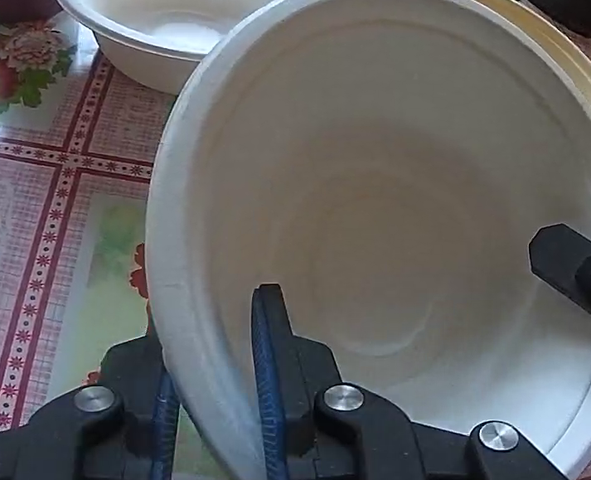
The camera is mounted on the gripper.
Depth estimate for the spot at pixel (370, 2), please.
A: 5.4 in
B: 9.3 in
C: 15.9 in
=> A: 5.4 in
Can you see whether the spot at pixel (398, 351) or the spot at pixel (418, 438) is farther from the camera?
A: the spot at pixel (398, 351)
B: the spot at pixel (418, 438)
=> A: the spot at pixel (398, 351)
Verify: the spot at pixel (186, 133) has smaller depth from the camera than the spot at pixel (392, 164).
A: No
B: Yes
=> B: Yes
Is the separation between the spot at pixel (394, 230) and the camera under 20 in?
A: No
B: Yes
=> B: Yes
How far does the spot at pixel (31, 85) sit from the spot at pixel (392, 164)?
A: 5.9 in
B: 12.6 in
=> A: 5.9 in
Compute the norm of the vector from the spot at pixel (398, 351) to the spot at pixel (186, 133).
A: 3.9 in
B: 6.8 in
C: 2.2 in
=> A: 3.9 in
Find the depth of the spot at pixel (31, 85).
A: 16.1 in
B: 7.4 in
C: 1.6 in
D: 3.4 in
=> B: 7.4 in
